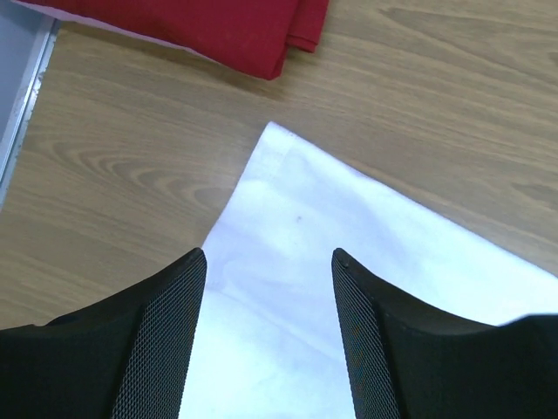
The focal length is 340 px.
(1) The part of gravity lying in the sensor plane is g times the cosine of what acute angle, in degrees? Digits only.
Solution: 86
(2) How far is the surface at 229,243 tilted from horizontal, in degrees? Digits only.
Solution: 20
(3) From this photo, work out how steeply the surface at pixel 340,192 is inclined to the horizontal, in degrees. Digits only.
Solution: 12
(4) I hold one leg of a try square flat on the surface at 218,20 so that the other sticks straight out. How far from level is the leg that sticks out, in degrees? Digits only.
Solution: 82
